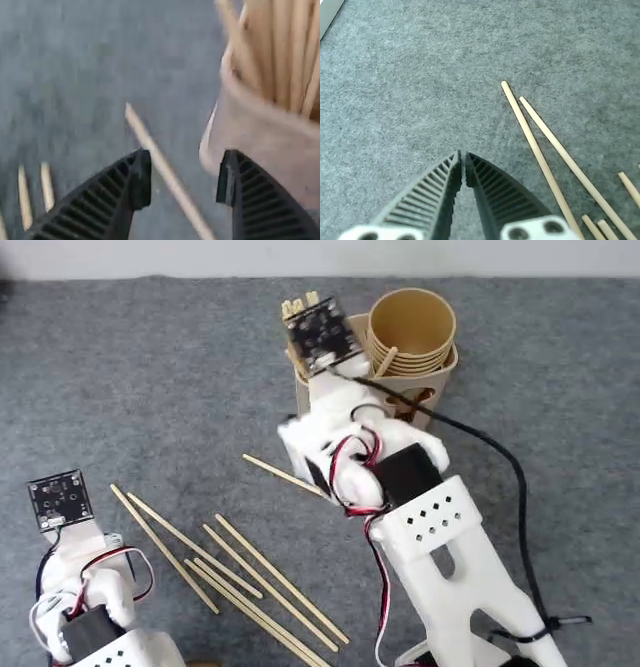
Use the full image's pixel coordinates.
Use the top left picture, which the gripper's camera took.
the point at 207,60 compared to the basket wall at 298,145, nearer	basket wall at 298,145
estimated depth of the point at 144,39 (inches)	13
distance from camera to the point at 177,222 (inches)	11
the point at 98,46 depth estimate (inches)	13
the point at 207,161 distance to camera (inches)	11
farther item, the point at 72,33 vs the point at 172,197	point at 72,33
